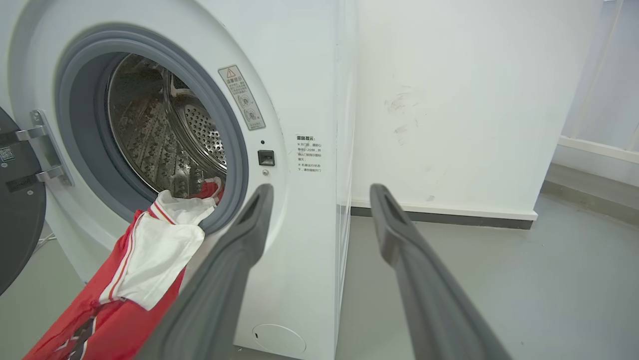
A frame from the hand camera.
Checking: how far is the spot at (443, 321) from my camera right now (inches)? 2.4
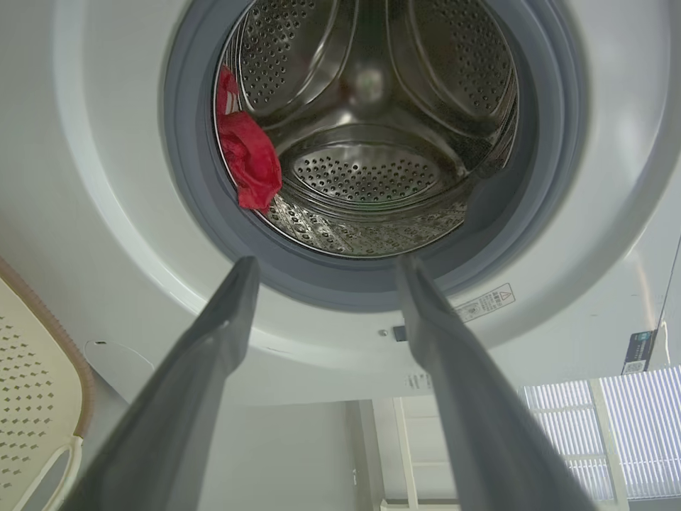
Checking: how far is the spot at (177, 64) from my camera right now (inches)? 10.5
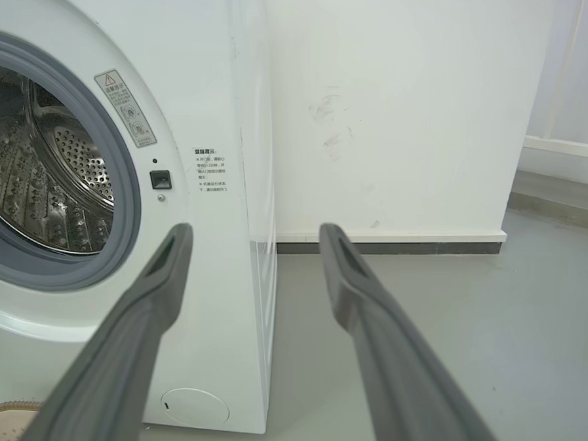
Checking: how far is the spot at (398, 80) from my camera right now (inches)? 34.1
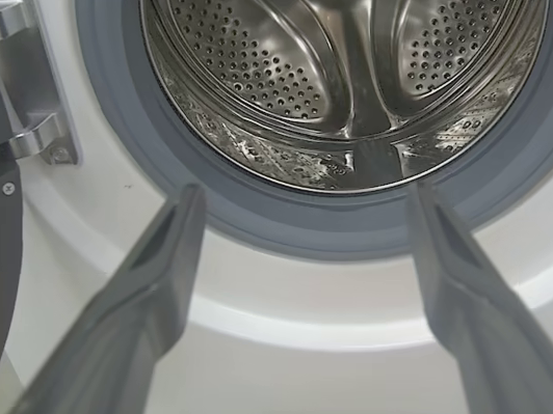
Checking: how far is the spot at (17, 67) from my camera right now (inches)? 13.4
